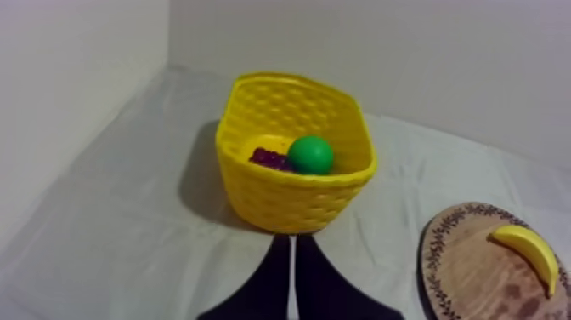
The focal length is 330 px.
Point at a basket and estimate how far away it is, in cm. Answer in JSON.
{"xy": [284, 108], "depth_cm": 53.4}
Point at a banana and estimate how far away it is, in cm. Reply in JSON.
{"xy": [514, 236], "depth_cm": 40.4}
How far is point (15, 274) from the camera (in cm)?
28.4
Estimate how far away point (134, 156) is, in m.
0.48
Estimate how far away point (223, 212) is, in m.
0.42
